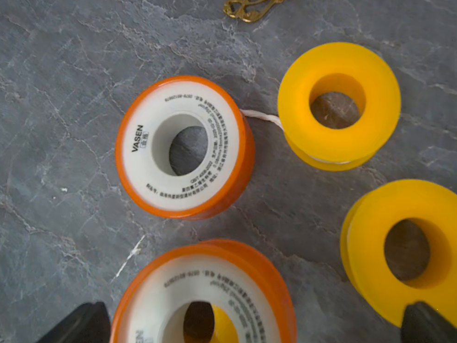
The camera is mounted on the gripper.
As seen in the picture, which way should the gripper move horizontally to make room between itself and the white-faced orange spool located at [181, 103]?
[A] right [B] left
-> [A] right
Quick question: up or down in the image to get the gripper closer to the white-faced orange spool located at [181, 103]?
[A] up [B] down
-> [A] up
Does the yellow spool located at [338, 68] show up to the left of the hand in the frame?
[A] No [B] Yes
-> [A] No
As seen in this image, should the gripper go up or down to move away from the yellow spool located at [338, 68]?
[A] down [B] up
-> [A] down
